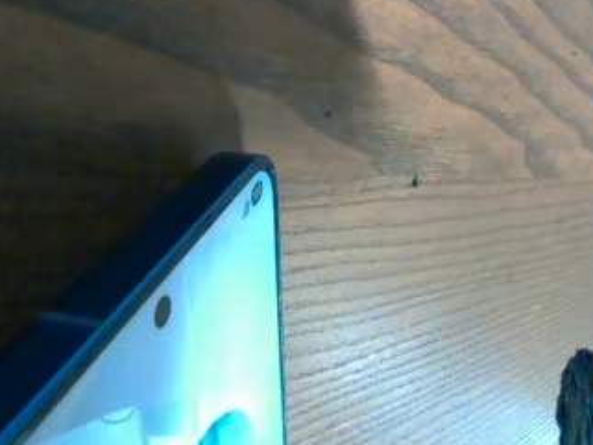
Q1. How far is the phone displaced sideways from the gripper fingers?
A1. left by 2.4 cm

